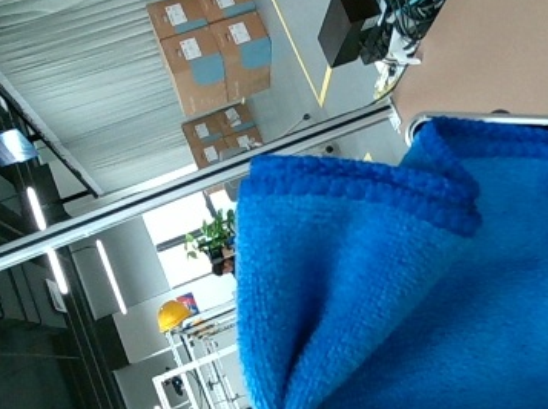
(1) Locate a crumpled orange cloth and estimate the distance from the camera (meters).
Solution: The camera can't see the crumpled orange cloth from here.
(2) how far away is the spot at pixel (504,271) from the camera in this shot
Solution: 0.162 m
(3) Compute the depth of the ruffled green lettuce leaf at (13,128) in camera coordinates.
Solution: I can't find the ruffled green lettuce leaf in this picture.
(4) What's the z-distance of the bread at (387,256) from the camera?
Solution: I can't find the bread in this picture.
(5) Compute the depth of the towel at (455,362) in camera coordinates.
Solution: 0.155 m
